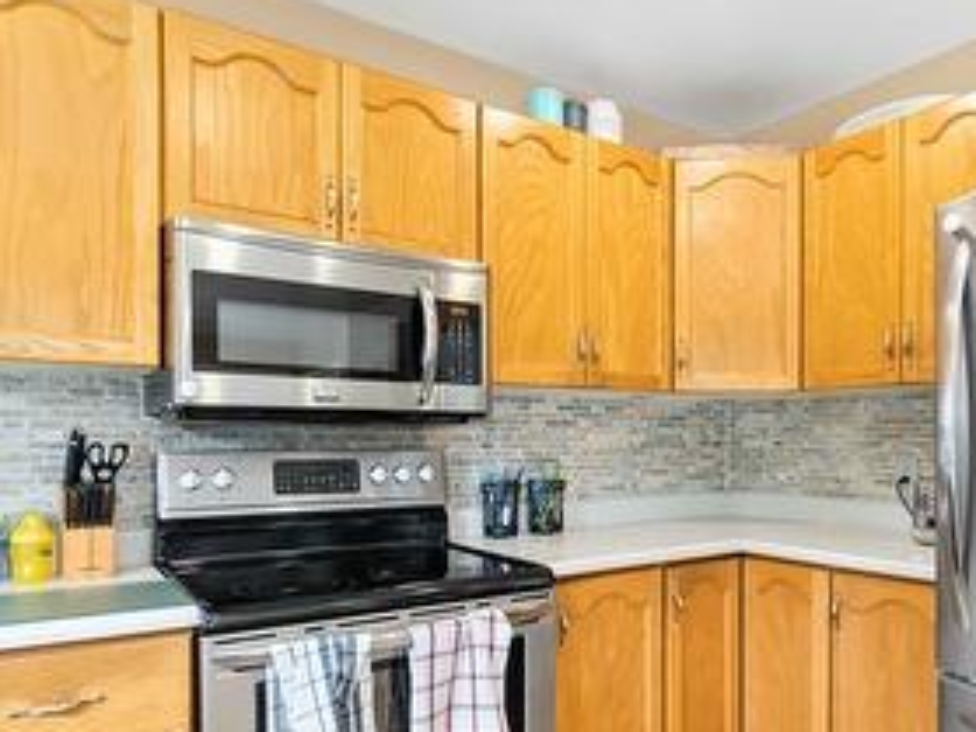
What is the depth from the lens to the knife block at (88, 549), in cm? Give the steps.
Edge pixels: (60, 551), (118, 551)
Real span across the view ≈ 12.9 cm
Span in pixels = 118 - 60 = 58 px
Focal length ≈ 770 px
Depth = focal length * real span / span in pixels = 770 * 12.9 / 58 = 171.3 cm
